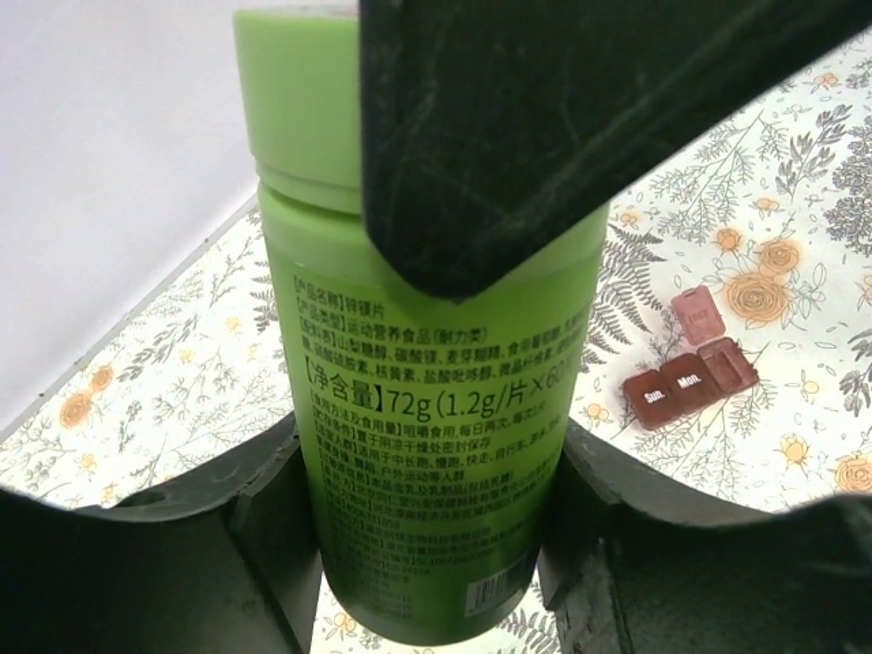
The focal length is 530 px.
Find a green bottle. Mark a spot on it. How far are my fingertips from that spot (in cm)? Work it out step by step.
Where the fingertips would meet: pixel (431, 401), depth ≈ 14.9 cm
Green bottle: pixel (431, 402), depth ≈ 7.0 cm
Ahead = object depth − fingertip depth = 7.0 − 14.9 = -7.9 cm
Right of the fingertips ≈ 0.1 cm
Down from the fingertips ≈ -1.0 cm
Straight-line distance = √(ahead² + right² + down²) = √((-7.9)² + 0.1² + (-1.0)²) = 8.0 cm
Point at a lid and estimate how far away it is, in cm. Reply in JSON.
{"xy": [294, 51], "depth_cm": 5.2}
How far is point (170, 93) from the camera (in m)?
0.510
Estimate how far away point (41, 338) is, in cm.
56.3
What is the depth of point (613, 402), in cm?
40.6
